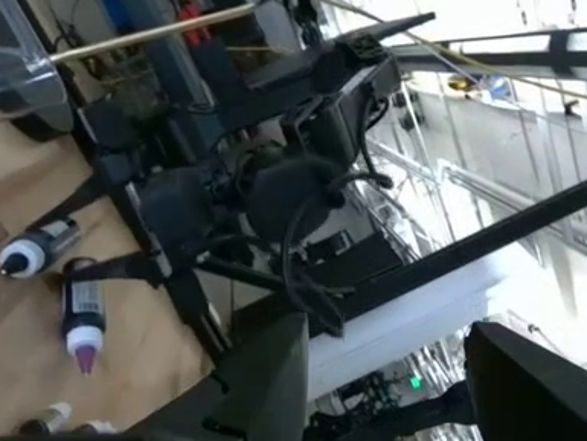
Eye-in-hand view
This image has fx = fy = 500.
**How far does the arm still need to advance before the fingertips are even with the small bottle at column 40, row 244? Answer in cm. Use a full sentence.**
The axial distance from the jaws to the small bottle at column 40, row 244 is 28.4 centimeters.

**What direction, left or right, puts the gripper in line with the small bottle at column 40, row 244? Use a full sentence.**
The small bottle at column 40, row 244 lies to the gripper's left.

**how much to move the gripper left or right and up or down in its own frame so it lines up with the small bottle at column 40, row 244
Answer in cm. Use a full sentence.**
To center the small bottle at column 40, row 244 on the tool axis, the gripper moves 26.4 centimeters to the left and 7.8 centimeters down.

